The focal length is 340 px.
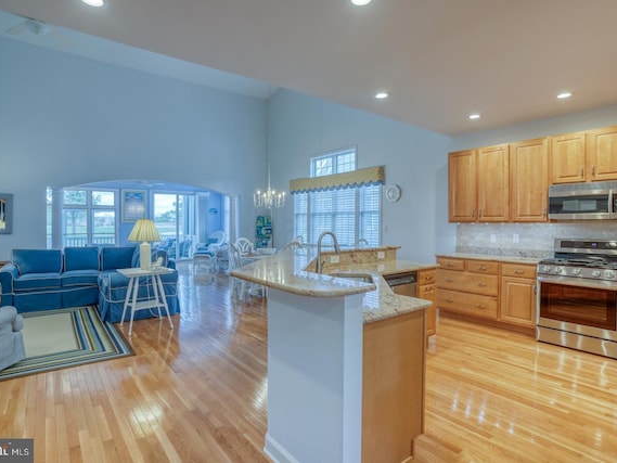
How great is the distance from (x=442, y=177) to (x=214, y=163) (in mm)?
5688

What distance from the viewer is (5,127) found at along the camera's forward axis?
6.30m

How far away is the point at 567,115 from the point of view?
4170 millimetres

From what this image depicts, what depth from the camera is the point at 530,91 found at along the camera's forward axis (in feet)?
11.2

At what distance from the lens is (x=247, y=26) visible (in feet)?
7.54

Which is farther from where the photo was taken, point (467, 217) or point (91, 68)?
point (91, 68)

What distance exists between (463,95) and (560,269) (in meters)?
2.14

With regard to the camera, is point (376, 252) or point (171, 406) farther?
point (376, 252)

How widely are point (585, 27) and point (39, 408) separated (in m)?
4.63

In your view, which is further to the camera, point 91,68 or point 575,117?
point 91,68

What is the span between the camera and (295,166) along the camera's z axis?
28.4 feet

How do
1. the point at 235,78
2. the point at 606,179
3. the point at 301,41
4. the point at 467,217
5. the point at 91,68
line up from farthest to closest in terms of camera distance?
the point at 235,78 → the point at 91,68 → the point at 467,217 → the point at 606,179 → the point at 301,41

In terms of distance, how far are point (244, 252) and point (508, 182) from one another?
4.62 m

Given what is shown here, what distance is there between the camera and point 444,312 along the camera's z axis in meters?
5.01

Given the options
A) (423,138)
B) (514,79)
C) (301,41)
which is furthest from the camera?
(423,138)

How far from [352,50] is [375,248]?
2.00 m

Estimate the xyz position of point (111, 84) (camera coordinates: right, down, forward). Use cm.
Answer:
(-422, -315, 729)

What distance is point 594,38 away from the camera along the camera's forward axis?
242cm

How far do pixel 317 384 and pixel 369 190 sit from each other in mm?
5525

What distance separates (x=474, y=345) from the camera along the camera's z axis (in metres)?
3.82

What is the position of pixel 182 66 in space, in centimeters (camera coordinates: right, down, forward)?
(-282, -370, 766)

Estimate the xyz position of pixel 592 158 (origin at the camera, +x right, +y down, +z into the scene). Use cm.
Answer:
(312, -80, 379)

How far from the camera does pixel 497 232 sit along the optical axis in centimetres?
486
